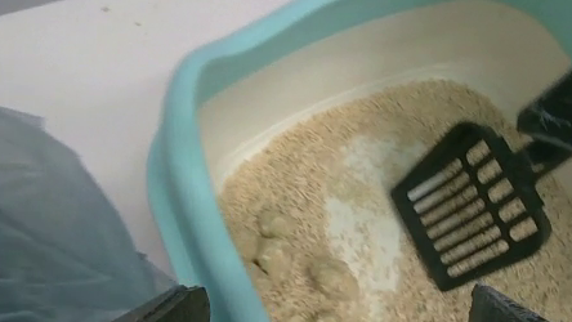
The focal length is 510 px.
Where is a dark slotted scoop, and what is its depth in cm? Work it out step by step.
Position in the image: (469, 204)
Endpoints: (457, 126), (522, 259)
Size in pixels = √((522 - 457)² + (259 - 126)²) = 148 px
Real size ≈ 9.8 cm
Depth = focal length × real size / size in pixels = 510 × 9.8 / 148 = 33.8 cm
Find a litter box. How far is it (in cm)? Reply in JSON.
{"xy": [492, 16], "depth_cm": 38.0}
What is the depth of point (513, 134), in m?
0.438
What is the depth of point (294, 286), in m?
0.386
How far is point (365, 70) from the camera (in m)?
0.418
